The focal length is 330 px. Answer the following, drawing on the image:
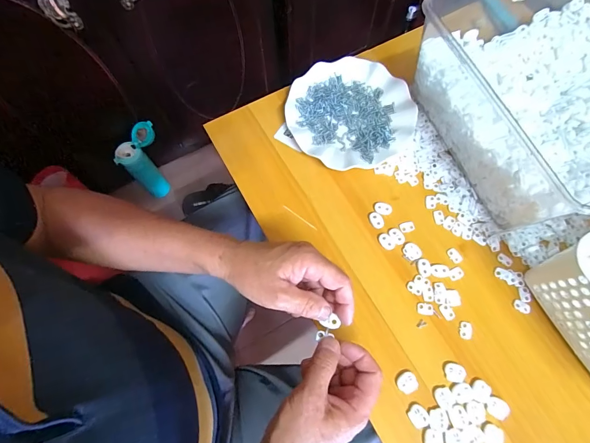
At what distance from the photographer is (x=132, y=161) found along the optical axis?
821 millimetres

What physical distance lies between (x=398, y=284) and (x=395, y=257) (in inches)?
1.35

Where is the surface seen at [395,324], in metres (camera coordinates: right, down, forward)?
(0.123, 0.125, 0.407)

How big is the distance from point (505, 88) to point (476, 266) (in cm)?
23.8

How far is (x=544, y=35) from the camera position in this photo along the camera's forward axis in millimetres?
484

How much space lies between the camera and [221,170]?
0.98 m

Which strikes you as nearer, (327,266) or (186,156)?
(327,266)

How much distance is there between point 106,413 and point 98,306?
98mm

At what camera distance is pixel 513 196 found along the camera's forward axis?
14.93 inches

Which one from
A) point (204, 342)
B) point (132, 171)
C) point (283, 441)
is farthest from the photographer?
point (132, 171)

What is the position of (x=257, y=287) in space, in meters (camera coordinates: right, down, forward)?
(-0.034, 0.061, 0.309)

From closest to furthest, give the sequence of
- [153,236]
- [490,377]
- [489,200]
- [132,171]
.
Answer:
1. [153,236]
2. [490,377]
3. [489,200]
4. [132,171]

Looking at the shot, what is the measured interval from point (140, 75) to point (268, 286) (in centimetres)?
66.8

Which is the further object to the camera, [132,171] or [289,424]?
[132,171]

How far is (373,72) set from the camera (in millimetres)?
507

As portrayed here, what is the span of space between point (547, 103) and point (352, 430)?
499 millimetres

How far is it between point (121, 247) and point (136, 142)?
1.787 ft

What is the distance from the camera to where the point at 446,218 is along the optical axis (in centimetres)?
44.8

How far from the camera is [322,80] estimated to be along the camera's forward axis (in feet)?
1.67

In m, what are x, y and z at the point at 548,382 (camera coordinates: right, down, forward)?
(0.287, 0.182, 0.378)

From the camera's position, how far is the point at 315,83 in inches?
19.86

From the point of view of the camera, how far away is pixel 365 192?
1.510 ft

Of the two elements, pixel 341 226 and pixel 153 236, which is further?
pixel 341 226
